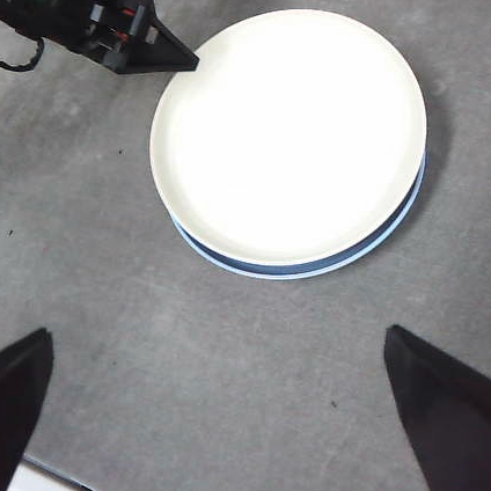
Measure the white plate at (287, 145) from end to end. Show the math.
Actual size ≈ 20.5 cm
Edge pixels: (152, 137), (425, 137)
Size in pixels = 425 − 152 = 273 px
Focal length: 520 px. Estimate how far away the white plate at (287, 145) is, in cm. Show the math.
Depth = focal length × actual size ÷ size in pixels = 520 × 20.5 ÷ 273 = 39.0 cm
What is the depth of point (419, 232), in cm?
37.1
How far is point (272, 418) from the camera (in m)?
0.343
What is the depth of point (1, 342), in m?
0.426
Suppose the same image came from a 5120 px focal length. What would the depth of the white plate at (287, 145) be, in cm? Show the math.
Depth = focal length × actual size ÷ size in pixels = 5120 × 20.5 ÷ 273 = 384.5 cm
